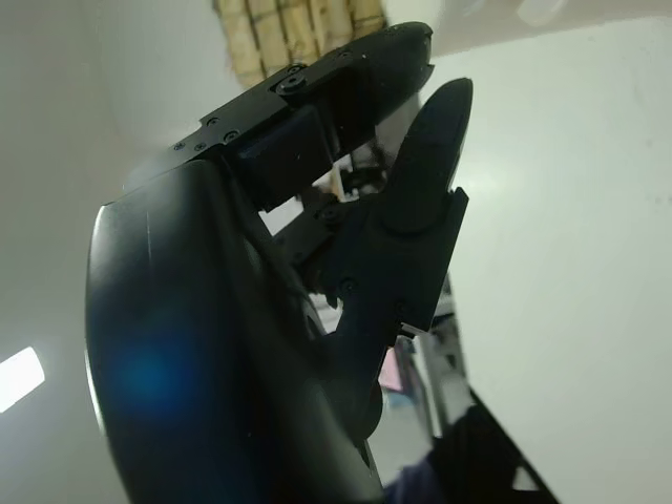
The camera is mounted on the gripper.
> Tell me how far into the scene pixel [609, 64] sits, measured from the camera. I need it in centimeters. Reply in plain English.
Relative to the camera, pixel [609, 64] sits at a depth of 22.7 centimeters.
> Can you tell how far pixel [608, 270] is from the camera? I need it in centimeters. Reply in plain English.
The camera sees pixel [608, 270] at a depth of 28.1 centimeters.
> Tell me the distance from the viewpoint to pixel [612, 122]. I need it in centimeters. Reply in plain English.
The distance between the camera and pixel [612, 122] comes out to 23.8 centimeters.
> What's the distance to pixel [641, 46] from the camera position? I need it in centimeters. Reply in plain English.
Pixel [641, 46] sits 20.0 centimeters from the camera.
